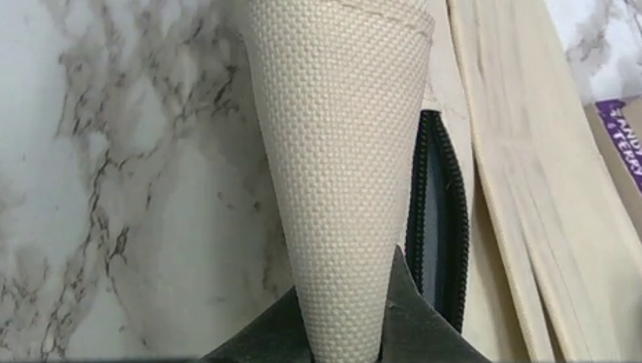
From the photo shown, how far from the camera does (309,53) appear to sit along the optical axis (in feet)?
0.262

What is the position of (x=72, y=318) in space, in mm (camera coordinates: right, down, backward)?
(-110, 61, -281)

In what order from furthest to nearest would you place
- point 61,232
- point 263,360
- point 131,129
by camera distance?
point 131,129
point 61,232
point 263,360

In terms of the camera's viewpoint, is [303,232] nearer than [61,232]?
Yes

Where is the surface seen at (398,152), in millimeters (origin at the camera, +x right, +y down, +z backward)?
(11, -4, -87)

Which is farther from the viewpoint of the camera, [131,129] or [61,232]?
[131,129]

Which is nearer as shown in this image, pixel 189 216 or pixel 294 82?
pixel 294 82

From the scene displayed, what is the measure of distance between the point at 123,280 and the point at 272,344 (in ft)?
0.740

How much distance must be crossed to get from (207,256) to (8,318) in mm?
88

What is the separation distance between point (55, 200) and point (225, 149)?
0.085 m

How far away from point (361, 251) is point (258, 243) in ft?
0.780

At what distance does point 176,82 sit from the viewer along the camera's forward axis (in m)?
0.337

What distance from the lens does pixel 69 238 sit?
0.963 feet

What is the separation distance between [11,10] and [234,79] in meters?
0.116

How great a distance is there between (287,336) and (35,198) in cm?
24.4

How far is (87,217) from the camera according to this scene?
0.299m

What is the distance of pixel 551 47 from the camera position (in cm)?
35.3

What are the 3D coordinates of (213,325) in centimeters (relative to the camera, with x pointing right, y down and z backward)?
(-5.1, 6.9, -29.7)

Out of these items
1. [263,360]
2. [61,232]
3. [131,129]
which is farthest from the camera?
[131,129]

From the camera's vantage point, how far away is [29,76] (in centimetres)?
31.6

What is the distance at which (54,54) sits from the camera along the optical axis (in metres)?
0.323

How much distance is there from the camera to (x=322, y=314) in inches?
3.31

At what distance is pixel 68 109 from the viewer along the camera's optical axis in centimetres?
31.5
